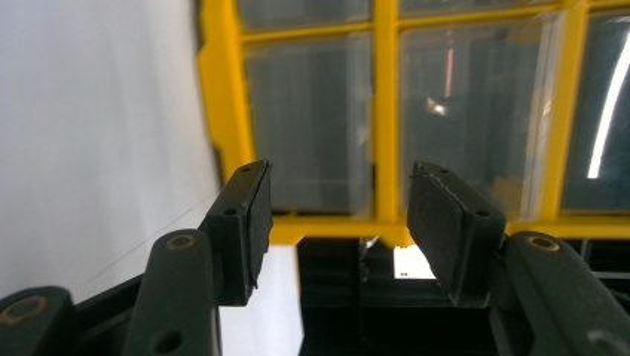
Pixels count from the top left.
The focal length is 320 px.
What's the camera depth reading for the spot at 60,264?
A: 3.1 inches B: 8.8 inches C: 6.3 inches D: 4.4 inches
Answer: D
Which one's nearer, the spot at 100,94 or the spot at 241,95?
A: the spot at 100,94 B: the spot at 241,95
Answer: A
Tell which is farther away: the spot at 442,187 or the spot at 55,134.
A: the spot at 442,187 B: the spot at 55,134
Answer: B
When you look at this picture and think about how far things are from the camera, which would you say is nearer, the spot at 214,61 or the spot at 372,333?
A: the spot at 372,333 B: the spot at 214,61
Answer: B
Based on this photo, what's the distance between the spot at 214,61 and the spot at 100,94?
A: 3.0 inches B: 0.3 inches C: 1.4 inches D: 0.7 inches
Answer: A
